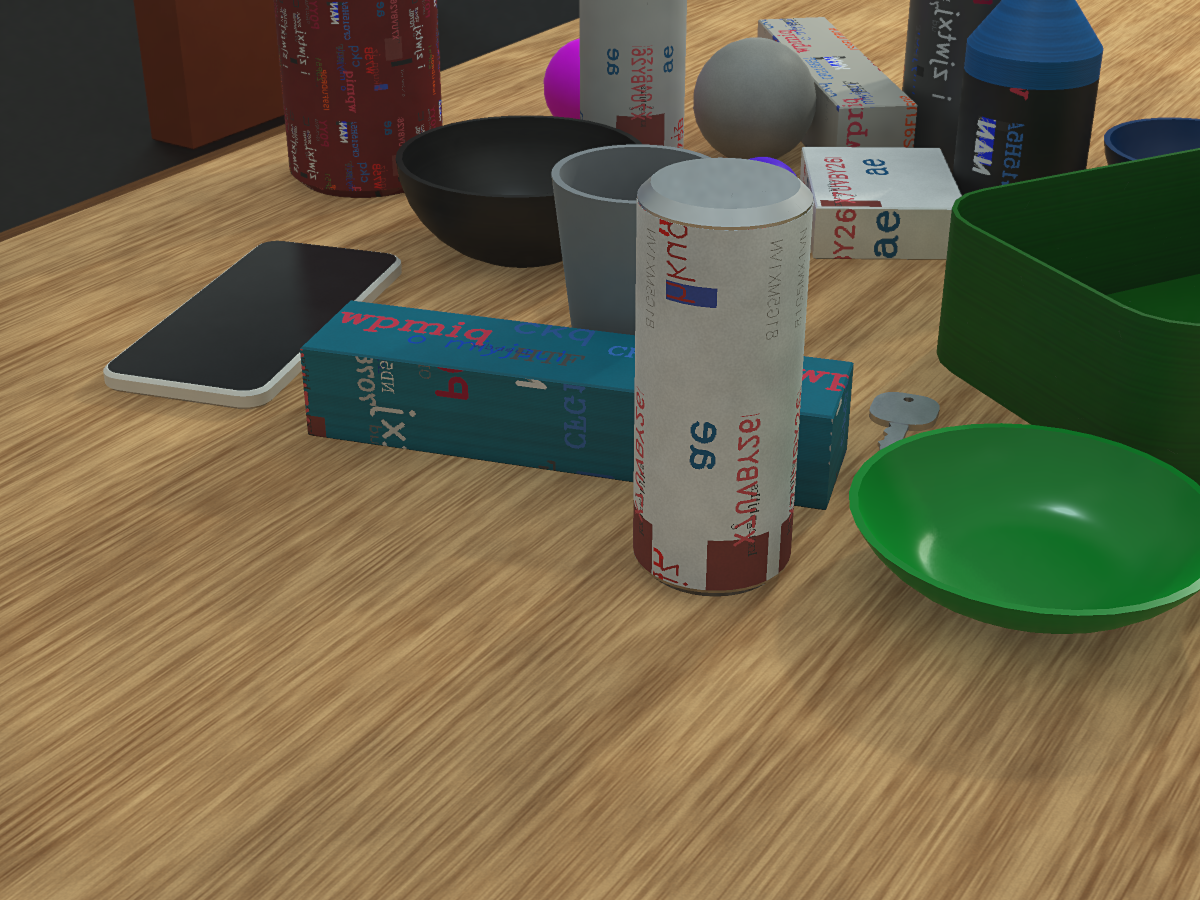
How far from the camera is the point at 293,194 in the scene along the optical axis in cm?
87.9

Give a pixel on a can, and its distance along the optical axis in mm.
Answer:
[718, 371], 504 mm

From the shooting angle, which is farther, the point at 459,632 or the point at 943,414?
the point at 943,414

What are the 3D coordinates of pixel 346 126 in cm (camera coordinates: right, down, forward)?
(-12.9, -16.4, 85.0)

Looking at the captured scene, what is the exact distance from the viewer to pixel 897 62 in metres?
1.10

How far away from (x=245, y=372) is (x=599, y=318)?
0.482 ft

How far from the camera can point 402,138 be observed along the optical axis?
86.1 cm

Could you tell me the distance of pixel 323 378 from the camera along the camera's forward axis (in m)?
0.63

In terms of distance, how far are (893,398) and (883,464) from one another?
9.6cm

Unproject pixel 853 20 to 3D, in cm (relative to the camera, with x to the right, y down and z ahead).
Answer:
(18.0, -30.5, 119.0)

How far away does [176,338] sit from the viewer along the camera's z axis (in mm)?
704

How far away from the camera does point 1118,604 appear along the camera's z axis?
0.54m

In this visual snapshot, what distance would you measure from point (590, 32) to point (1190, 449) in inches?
14.49

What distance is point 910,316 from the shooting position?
74.3 cm

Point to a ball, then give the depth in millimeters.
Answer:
[754, 99], 878 millimeters

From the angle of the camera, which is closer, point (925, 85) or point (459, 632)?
point (459, 632)

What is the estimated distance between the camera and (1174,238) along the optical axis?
76.0cm

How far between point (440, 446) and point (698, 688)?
0.559 feet

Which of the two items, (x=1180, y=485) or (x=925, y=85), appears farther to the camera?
(x=925, y=85)
